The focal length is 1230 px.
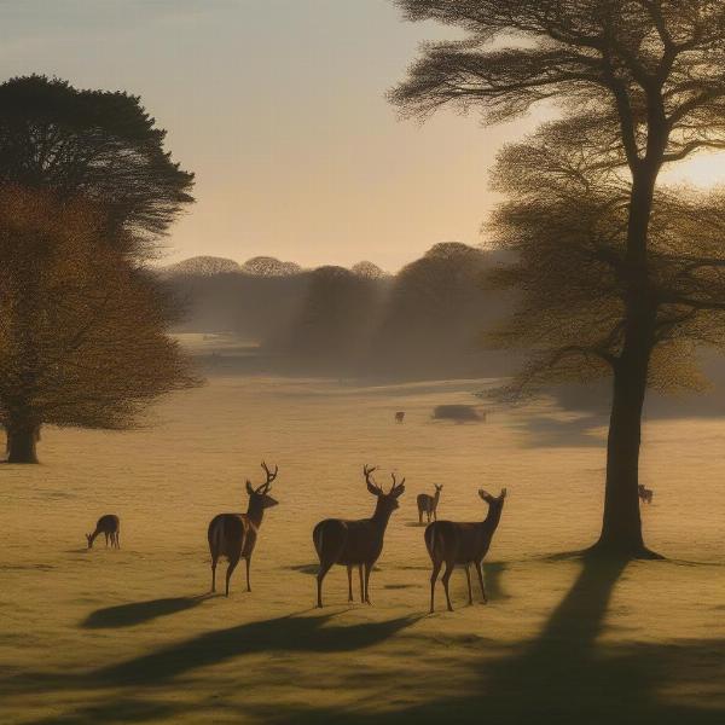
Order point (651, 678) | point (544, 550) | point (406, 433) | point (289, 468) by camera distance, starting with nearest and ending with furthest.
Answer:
1. point (651, 678)
2. point (544, 550)
3. point (289, 468)
4. point (406, 433)

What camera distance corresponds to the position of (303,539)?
101 ft

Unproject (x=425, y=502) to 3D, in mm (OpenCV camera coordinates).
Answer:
(1785, 3928, 34719)

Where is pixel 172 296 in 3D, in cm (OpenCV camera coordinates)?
(-989, -342, 6412)

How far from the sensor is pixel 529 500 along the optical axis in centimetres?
4200

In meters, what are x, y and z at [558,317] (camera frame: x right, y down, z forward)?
(4.37, -1.01, 27.48)

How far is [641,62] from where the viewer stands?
85.1 ft

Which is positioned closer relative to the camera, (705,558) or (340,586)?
(340,586)

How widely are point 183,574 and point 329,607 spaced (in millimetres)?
4606

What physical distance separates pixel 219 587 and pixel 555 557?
369 inches

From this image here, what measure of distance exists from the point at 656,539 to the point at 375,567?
10137mm

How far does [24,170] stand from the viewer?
52812 mm

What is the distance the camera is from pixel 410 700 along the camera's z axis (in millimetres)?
13141

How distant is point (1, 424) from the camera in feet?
143

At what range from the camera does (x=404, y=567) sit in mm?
25578

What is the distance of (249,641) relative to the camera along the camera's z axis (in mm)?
16375

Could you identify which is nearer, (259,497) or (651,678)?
(651,678)

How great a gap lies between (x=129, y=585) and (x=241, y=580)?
2020 mm

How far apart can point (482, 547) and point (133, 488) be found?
2564 cm

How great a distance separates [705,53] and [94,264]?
23.8 m

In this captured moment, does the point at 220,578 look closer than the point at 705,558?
Yes

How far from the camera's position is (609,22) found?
24500 mm

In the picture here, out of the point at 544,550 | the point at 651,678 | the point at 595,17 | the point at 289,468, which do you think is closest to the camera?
the point at 651,678
